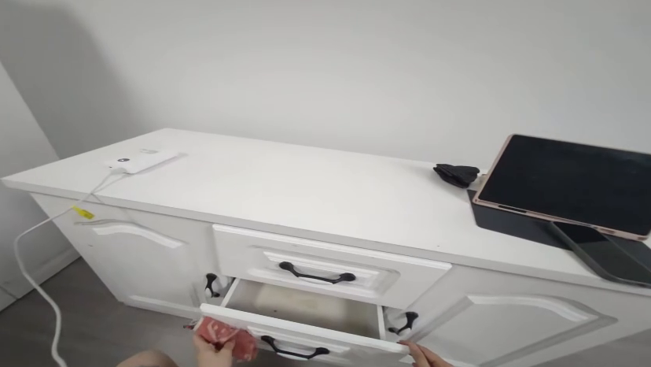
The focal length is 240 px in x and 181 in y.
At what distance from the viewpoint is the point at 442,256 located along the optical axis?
390 millimetres

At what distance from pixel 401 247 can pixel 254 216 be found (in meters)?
0.239

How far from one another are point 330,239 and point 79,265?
127.7 cm

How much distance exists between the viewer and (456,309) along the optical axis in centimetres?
51.8

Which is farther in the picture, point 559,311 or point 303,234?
point 559,311

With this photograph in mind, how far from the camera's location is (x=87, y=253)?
0.538m

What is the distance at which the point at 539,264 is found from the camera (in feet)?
1.320

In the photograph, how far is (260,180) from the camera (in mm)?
526

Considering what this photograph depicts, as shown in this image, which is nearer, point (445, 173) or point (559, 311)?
point (559, 311)

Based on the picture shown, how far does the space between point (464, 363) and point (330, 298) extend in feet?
1.447

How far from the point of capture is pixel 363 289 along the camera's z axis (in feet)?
1.521

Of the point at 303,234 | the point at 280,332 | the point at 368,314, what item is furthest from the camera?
the point at 368,314

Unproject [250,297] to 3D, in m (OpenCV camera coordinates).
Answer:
(-0.195, 0.394, 0.589)

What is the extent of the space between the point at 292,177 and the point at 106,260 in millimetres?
594

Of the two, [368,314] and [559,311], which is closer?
[559,311]

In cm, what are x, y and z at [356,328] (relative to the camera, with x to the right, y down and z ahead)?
(7.7, 48.3, 59.4)

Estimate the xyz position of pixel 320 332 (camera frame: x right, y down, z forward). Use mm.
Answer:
(-9, 369, 433)

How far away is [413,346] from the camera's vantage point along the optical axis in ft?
1.365

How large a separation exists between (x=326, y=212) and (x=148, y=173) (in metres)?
0.379

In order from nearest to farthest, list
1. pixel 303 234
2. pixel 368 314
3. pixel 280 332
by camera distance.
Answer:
pixel 303 234, pixel 280 332, pixel 368 314

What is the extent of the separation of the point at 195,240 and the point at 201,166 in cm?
23.3

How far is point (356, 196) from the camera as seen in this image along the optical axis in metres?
0.513

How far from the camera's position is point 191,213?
1.236 feet
